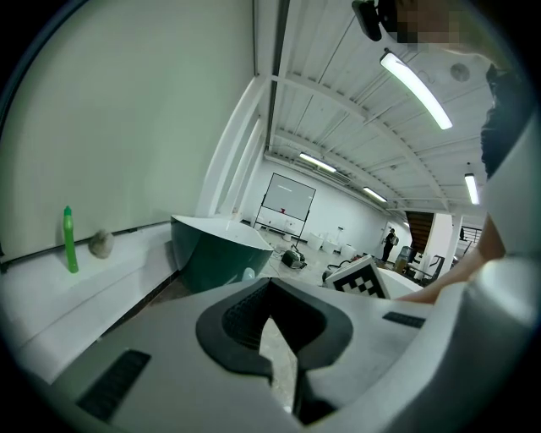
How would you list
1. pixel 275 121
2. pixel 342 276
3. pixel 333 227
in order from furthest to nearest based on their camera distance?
pixel 333 227, pixel 275 121, pixel 342 276

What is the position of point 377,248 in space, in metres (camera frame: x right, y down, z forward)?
(4.842, 1.521, 4.598)

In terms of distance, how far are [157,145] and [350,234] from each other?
5745 millimetres

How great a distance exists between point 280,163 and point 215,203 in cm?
340.9

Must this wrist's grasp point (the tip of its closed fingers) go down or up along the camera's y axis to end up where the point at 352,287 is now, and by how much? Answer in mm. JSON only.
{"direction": "down", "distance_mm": 39}

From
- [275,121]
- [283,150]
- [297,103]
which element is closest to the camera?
[297,103]

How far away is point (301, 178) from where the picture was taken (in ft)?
14.304

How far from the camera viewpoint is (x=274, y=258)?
8.155 ft

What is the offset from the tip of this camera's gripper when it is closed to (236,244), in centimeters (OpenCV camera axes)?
(-15.8, 8.9, 46.4)

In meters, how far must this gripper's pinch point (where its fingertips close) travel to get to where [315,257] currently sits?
3.686

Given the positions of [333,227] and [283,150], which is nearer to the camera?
[283,150]

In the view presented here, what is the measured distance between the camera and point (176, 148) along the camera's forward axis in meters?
0.771

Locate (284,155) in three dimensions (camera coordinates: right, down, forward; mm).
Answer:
(568, -2135, 4364)

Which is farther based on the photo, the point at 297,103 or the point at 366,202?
the point at 366,202

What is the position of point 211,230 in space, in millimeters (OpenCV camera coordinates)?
(-628, 180, 1338)

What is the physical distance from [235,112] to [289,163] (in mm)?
3166

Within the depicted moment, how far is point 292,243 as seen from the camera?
12.926 ft

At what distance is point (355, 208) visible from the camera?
14.545ft

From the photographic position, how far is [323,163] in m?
3.413

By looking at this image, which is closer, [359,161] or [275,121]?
[275,121]

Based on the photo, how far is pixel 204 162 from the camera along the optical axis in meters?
1.262

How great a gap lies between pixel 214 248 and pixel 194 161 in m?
0.940

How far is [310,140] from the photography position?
3197 mm

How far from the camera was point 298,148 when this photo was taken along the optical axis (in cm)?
358.0

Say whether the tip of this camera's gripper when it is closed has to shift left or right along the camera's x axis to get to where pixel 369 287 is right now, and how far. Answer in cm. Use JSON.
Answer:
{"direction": "right", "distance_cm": 11.6}

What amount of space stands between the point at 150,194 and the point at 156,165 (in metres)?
0.202

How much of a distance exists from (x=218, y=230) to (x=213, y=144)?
1.004m
